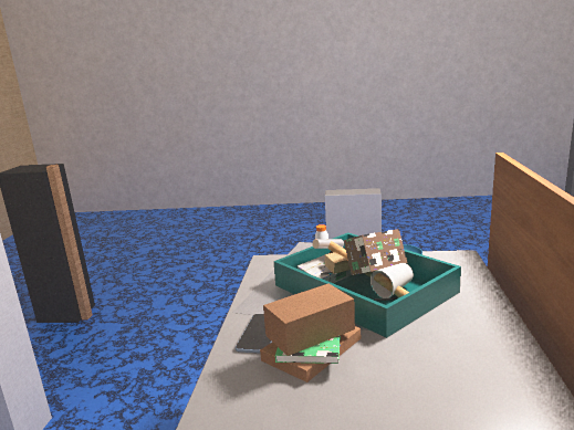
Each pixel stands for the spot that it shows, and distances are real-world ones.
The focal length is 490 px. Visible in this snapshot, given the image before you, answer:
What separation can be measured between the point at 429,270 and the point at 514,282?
0.745 feet

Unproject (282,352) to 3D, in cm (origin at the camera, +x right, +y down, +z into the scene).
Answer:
(-0.9, 27.9, 99.4)

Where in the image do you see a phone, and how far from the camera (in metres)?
(253, 336), 1.127 metres

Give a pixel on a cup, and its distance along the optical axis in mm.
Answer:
[397,279], 1244 mm

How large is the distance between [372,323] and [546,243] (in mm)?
428

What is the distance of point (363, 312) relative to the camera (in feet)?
3.72

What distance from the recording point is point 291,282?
132.7 cm

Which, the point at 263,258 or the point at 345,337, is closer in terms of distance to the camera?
the point at 345,337

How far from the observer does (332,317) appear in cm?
101.3

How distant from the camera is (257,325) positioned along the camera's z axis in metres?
1.17

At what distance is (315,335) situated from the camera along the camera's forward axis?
1002 mm

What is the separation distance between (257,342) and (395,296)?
39.4 cm

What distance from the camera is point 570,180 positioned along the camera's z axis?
2053 millimetres

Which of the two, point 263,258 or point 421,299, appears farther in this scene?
point 263,258

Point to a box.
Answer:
(375,251)

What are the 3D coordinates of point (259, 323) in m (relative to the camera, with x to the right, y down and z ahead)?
(-0.066, 0.261, 1.182)

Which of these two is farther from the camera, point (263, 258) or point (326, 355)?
point (263, 258)

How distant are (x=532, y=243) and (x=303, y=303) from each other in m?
0.58

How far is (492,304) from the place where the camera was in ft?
3.95

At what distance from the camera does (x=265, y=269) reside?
1.51 m
